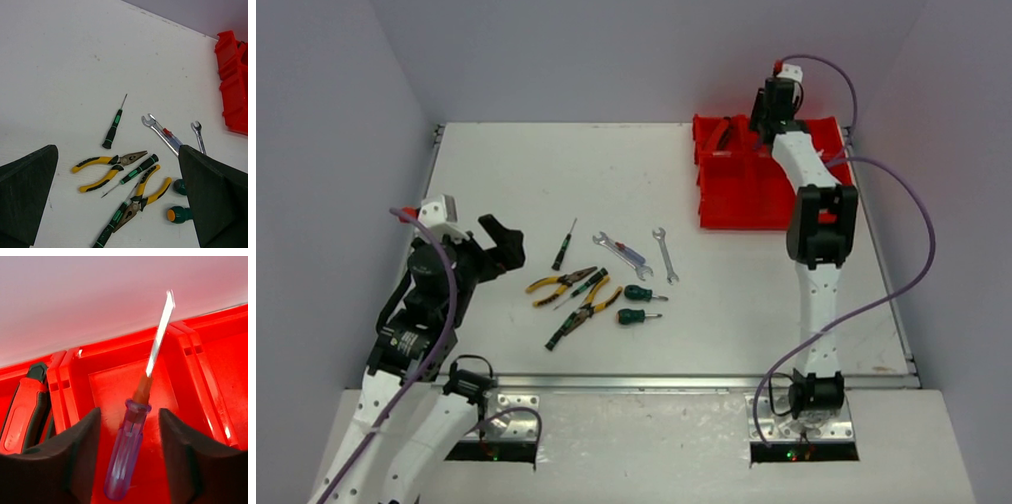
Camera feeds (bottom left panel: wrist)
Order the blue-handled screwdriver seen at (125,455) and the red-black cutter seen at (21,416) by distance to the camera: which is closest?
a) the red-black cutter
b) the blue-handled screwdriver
b)
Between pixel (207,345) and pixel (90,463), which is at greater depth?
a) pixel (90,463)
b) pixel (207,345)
b)
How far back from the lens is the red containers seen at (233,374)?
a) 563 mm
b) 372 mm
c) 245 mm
c)
